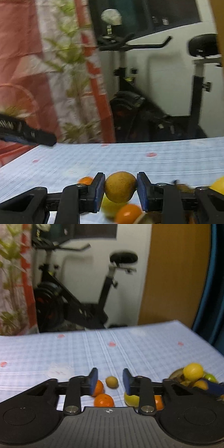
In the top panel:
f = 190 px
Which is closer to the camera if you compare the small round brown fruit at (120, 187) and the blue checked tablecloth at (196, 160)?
the small round brown fruit
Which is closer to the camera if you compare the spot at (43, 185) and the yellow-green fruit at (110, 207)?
the yellow-green fruit at (110, 207)
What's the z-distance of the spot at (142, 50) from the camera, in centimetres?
Maybe 145.7 centimetres.
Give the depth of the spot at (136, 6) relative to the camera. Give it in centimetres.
Estimated at 156.2 centimetres.
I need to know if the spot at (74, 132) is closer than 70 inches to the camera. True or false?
True.
